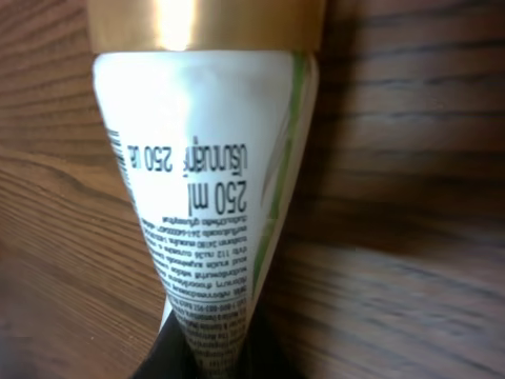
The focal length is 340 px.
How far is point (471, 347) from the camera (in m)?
0.092
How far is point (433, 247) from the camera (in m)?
0.089
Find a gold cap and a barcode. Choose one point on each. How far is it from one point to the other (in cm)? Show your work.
Gold cap: at (135, 25), depth ≈ 5.4 cm
Barcode: at (119, 152), depth ≈ 6.2 cm
Difference across the image ≈ 2.0 cm
Depth difference = 6.2 − 5.4 = 0.8 cm
Distance = √(difference across the image² + depth difference²) = √(2.0² + 0.8²) = 2.2 cm
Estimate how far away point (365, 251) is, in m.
0.099
